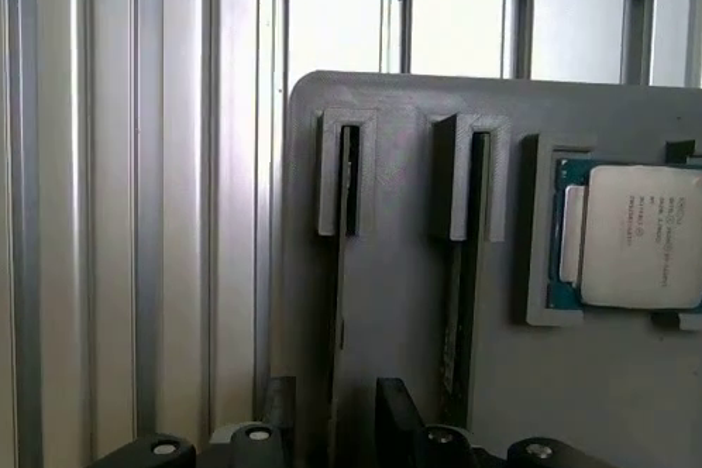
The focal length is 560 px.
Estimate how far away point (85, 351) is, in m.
0.18
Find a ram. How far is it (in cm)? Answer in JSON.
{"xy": [339, 292], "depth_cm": 15.2}
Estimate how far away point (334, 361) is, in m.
0.15
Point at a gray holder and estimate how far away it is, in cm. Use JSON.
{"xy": [406, 117], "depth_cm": 17.2}
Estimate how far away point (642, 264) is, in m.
0.16
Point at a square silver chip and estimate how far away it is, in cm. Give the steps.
Pixel: (639, 238)
Opposite edges: (642, 309), (651, 167)
Size in pixels = sqrt((651 - 642)^2 + (309 - 167)^2) = 142 px
Actual size ≈ 4.2 cm
Distance from the camera = focal length * actual size / size in pixels = 560 * 4.2 / 142 = 16.6 cm
